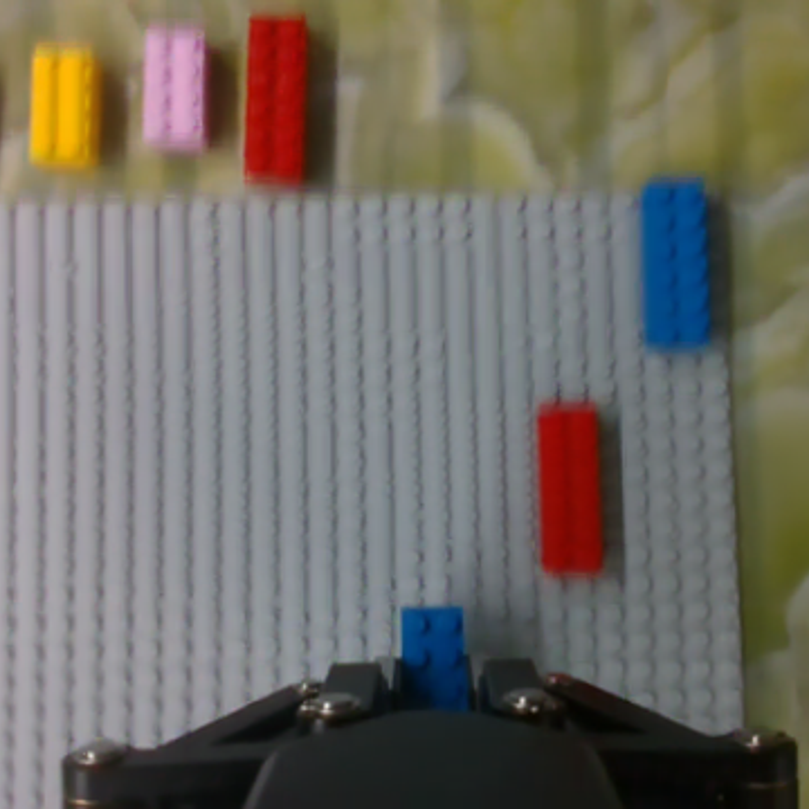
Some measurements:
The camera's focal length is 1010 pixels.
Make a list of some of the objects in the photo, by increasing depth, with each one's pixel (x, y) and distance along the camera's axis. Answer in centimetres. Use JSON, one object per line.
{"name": "red toy brick", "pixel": [567, 434], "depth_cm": 27.5}
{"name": "yellow toy brick", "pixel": [66, 79], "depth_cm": 27.9}
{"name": "pink toy brick", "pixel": [176, 59], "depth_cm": 28.2}
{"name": "red toy brick", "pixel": [277, 48], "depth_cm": 28.3}

